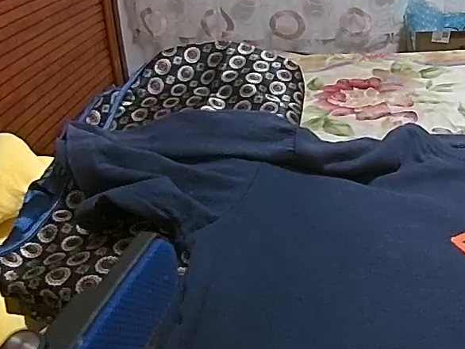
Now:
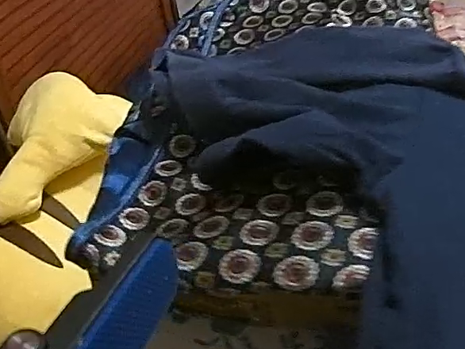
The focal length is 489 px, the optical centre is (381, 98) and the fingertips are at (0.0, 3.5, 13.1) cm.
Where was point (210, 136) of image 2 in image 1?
[90, 193]
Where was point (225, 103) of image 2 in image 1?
[99, 168]
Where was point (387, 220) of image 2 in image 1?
[191, 263]
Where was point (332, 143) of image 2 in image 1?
[162, 202]
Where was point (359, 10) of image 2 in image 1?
[233, 95]
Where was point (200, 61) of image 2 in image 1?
[91, 134]
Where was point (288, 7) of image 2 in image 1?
[178, 90]
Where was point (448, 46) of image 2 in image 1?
[296, 127]
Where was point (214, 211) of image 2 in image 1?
[84, 248]
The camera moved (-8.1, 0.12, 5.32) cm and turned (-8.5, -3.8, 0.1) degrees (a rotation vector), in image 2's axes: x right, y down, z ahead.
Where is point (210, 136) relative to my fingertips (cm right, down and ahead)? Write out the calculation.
In image 1: (90, 193)
Lens distortion: too large to triangulate
Estimated depth ≈ 23.8 cm
Right of the camera ≈ -8.7 cm
Down from the camera ≈ 2.0 cm
Offset = (right, down, depth) - fingertips = (-8.7, 2.0, 23.8) - (0.0, 3.5, 13.1) = (-8.7, -1.5, 10.7) cm
Between the fingers? no
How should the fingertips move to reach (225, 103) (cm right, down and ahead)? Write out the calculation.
In image 1: (99, 168)
Lens distortion: too large to triangulate
Estimated depth ≈ 23.3 cm
Right of the camera ≈ -7.8 cm
Down from the camera ≈ 0.3 cm
Offset = (right, down, depth) - fingertips = (-7.8, 0.3, 23.3) - (0.0, 3.5, 13.1) = (-7.8, -3.2, 10.2) cm
Between the fingers? no
